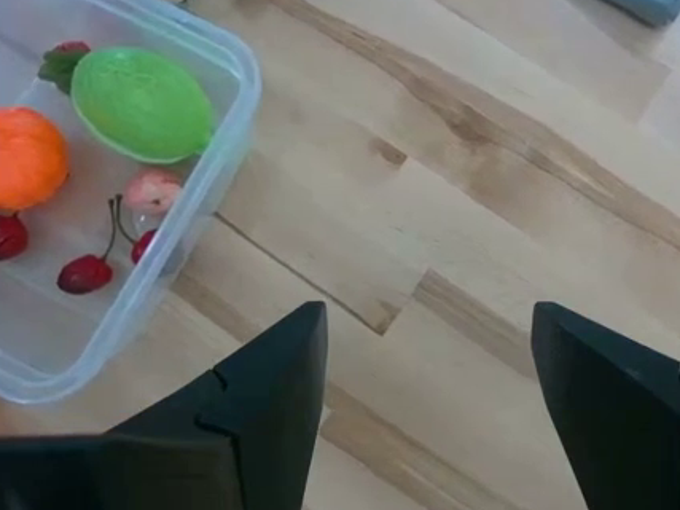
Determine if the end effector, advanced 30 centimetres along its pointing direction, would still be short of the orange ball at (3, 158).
No.
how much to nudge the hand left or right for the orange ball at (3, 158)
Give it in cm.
19.3 centimetres to the left.
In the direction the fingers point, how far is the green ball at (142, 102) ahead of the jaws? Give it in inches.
5.8 inches.
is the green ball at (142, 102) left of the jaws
Yes.
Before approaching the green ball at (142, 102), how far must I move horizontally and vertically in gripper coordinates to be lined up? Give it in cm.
12.6 centimetres to the left, 3.0 centimetres up.
